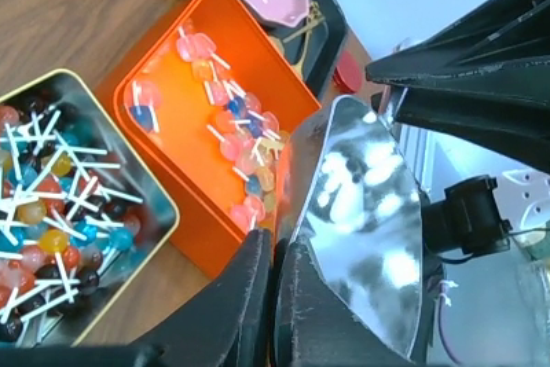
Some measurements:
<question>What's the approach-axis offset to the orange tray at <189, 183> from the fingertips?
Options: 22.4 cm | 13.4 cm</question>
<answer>13.4 cm</answer>
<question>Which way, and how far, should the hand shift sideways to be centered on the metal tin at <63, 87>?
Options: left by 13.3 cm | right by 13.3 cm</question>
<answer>left by 13.3 cm</answer>
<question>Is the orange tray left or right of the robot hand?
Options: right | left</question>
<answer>left</answer>
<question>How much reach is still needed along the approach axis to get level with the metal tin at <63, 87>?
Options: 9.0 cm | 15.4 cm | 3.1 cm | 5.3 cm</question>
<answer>15.4 cm</answer>
